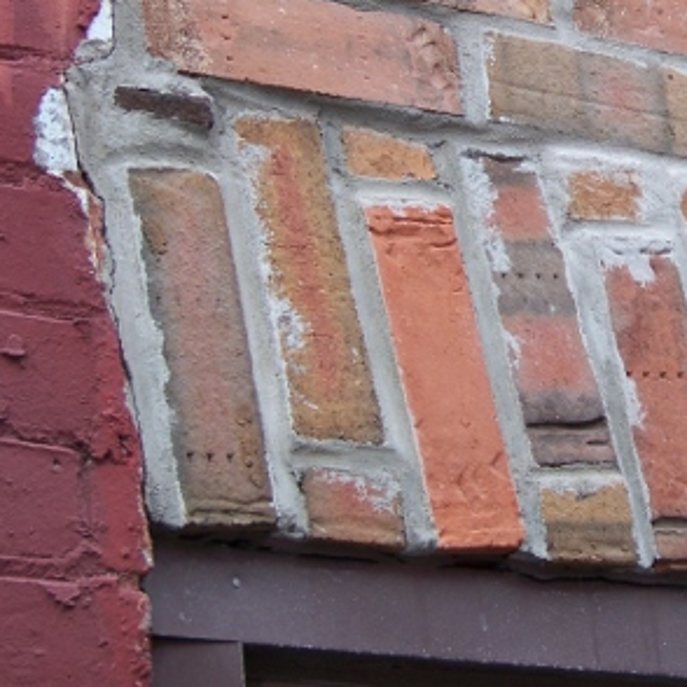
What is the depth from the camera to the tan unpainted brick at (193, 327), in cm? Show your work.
Edge pixels: (173, 170), (232, 527)
Physical size parallel to the image plane ≈ 20.6 cm
Size in the image = √((232 − 173)² + (527 − 170)²) = 362 px
Focal length ≈ 3750 px
Distance = focal length × physical size ÷ size in the image = 3750 × 20.6 ÷ 362 = 213.4 cm
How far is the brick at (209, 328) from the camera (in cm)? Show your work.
Edge pixels: (172, 170), (233, 527)
Physical size parallel to the image plane ≈ 20.6 cm
Size in the image = √((233 − 172)² + (527 − 170)²) = 362 px
Distance = focal length × physical size ÷ size in the image = 3750 × 20.6 ÷ 362 = 213.4 cm
